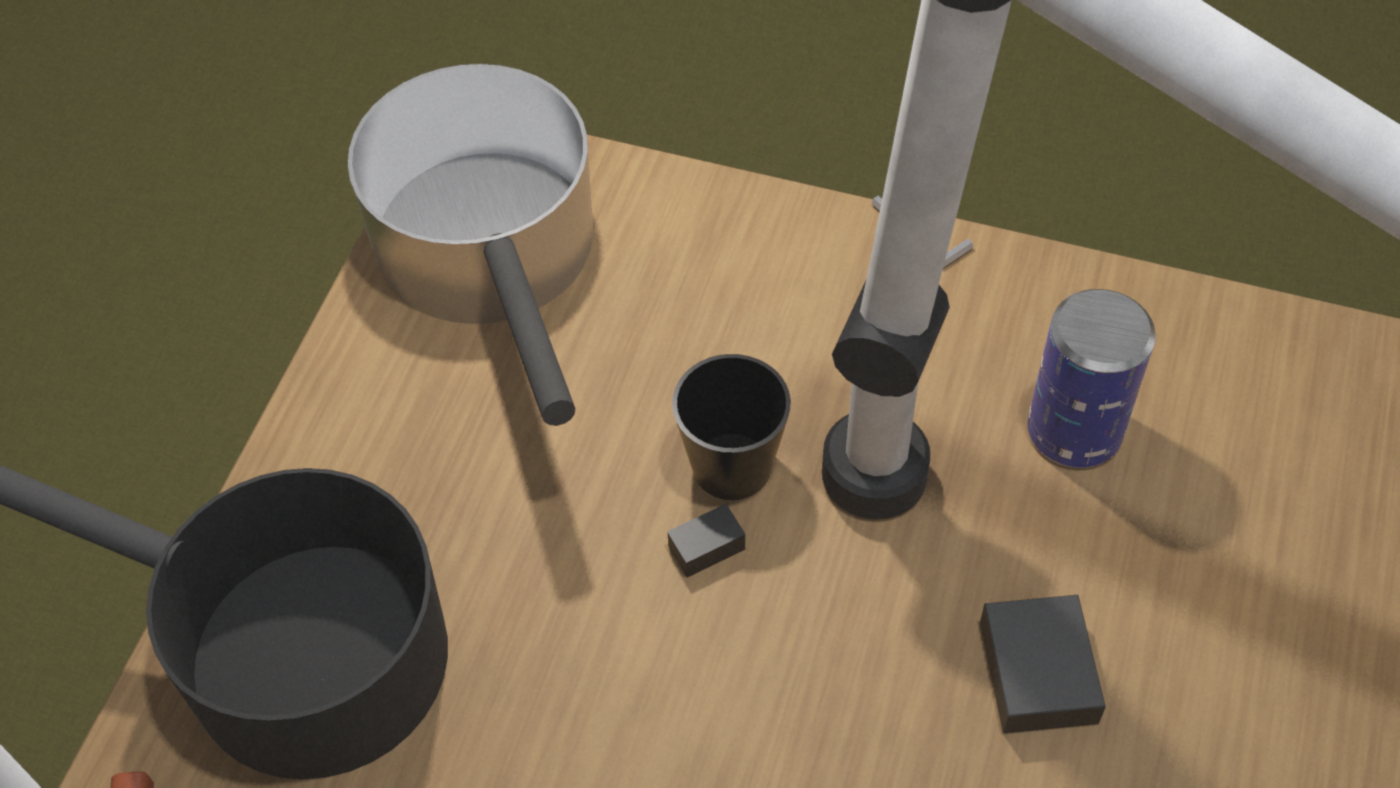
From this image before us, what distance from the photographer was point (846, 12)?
235.4 cm

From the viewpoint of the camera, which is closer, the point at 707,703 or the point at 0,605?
the point at 707,703

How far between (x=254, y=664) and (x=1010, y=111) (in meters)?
1.408

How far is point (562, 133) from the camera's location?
1.319 meters

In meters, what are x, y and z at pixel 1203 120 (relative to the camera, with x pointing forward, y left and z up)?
(2.233, -0.634, 0.345)

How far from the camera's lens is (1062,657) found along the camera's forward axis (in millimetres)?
1101

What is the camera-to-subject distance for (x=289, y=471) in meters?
1.109

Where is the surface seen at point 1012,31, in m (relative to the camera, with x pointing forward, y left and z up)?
(2.328, -0.410, 0.476)

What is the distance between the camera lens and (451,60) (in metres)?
2.318

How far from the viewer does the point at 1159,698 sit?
1114mm

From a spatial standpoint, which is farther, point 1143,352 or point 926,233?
point 1143,352

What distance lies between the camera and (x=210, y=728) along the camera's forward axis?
1.070 meters

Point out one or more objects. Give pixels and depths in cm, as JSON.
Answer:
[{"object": "cup", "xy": [731, 419], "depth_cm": 121.6}, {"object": "box", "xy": [1041, 664], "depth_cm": 109.9}]

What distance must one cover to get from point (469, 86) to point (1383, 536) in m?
0.718

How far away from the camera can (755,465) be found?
1.158 metres

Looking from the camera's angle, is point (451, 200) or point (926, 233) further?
point (451, 200)

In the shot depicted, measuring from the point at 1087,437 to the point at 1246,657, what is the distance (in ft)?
0.566

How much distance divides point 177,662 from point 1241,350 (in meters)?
0.754
